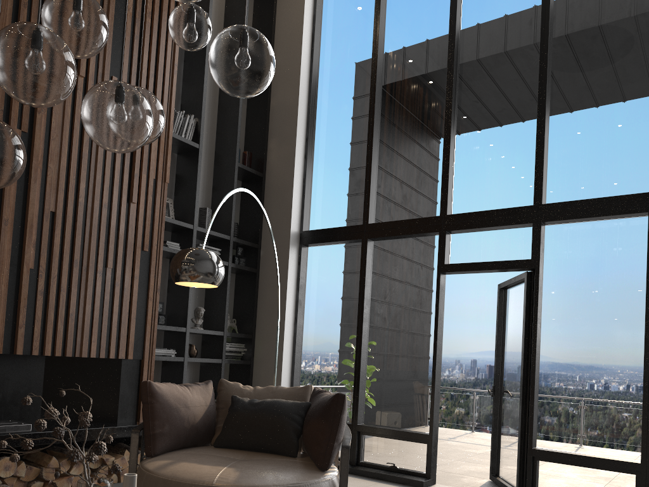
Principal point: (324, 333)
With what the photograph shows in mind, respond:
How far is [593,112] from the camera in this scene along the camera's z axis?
15.1ft

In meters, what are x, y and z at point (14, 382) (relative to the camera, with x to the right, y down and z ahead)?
(-2.48, 0.39, 4.44)

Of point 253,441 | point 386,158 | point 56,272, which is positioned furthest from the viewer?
point 386,158

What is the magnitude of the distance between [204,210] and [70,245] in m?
1.74

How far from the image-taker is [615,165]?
4.48 metres

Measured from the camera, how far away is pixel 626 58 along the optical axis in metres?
4.49

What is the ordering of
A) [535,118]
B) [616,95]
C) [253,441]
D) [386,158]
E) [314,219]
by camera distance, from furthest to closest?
[314,219]
[386,158]
[535,118]
[616,95]
[253,441]

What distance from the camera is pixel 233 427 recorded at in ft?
13.2

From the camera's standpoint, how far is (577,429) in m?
4.50

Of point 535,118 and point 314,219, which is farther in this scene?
point 314,219

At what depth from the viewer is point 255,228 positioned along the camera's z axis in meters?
6.33

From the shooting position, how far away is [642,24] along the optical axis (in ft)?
14.6

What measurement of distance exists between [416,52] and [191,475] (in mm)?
4717

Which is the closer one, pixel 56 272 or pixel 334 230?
pixel 56 272

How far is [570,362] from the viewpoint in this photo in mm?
4569

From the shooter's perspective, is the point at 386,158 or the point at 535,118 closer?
the point at 535,118

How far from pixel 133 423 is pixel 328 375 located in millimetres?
2110

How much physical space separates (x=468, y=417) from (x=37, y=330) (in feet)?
24.5

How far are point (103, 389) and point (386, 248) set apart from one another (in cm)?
300

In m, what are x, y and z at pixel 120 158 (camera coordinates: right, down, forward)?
(-1.71, -1.47, 4.65)

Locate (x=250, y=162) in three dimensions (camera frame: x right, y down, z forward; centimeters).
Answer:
(-84, -195, 631)

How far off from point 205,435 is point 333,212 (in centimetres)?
303

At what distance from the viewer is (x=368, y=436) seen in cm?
560
